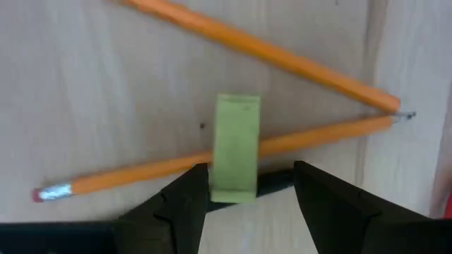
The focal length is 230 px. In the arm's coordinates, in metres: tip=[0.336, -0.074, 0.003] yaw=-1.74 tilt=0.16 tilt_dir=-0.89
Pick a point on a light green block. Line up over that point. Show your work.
Light green block: pixel (235, 144)
Spot straight below the gripper: (248, 169)
Offset right in the image ≈ -0.007 m
Offset up in the image ≈ 0.013 m
Image right, in the arm's axes = (cos(yaw), sin(yaw)) = (cos(-1.74), sin(-1.74)) = (-0.168, -0.986)
Image up, in the arm's axes = (-sin(yaw), cos(yaw)) = (0.986, -0.168)
Move = offset right × image right + offset up × image up = -0.007 × (-0.168, -0.986) + 0.013 × (0.986, -0.168) = (0.014, 0.005) m
New position = tip + move = (0.336, -0.074) + (0.014, 0.005) = (0.350, -0.069) m
Length of the move = √(0.014² + 0.005²) = 0.015 m
Lined up before the move (within 0.02 m)? 0.015 < 0.02, so yes
